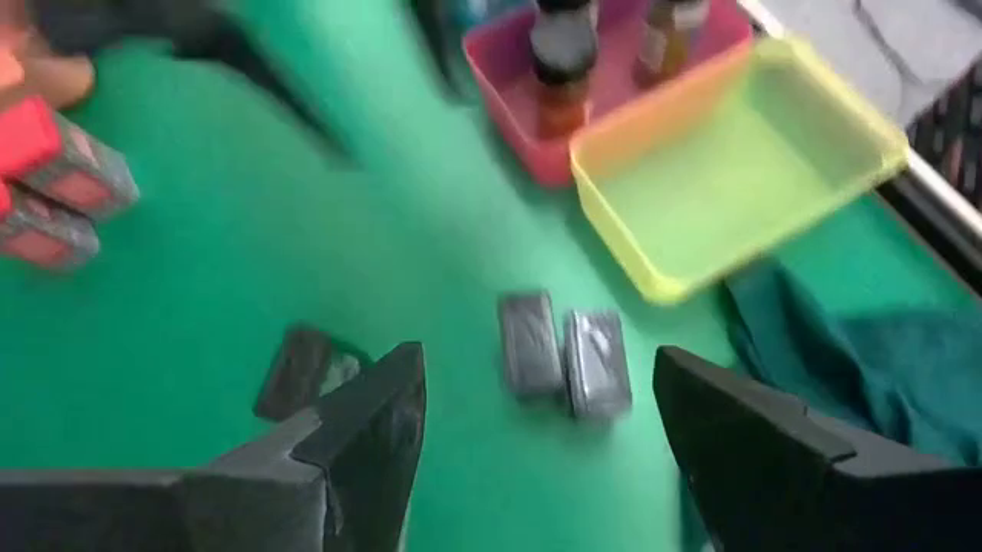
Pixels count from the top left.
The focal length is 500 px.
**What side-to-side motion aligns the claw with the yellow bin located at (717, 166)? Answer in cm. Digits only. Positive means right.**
16.2

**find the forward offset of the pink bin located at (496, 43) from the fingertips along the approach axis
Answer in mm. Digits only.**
347

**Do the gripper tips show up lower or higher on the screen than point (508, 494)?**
higher

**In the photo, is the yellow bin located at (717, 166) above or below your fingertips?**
above

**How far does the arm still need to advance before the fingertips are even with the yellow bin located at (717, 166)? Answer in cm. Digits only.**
30.3

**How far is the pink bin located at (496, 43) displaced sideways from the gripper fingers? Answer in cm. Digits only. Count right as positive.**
-1.3

